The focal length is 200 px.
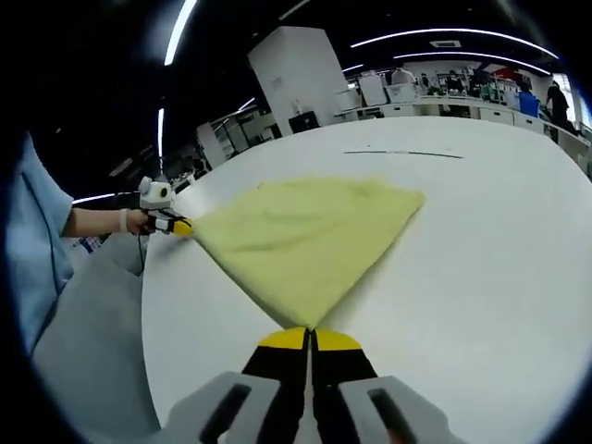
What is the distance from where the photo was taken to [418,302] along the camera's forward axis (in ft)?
0.381

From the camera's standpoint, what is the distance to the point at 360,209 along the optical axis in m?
0.210

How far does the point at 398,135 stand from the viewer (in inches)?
18.59

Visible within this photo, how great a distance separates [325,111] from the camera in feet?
7.608

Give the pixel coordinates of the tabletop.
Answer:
(480, 278)

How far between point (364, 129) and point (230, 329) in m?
0.797

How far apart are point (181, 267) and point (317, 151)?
503 mm

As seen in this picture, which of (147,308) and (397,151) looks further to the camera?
(397,151)

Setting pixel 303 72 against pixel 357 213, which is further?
pixel 303 72

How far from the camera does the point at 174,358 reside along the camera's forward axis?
0.136 m

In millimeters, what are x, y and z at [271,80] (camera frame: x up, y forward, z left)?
(2379, 2278, 537)

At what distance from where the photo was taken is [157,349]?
5.89 inches

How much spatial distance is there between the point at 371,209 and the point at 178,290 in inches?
10.84

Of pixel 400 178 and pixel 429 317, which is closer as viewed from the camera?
pixel 429 317

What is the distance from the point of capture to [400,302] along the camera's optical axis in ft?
0.402

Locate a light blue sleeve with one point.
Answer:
(48, 190)

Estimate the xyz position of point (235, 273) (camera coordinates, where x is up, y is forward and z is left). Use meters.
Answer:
(-0.043, 0.211, 0.081)

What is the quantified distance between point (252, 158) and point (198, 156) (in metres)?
5.145

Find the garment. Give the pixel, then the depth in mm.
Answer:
[301, 240], 201 mm

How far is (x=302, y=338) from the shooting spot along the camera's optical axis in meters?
0.094
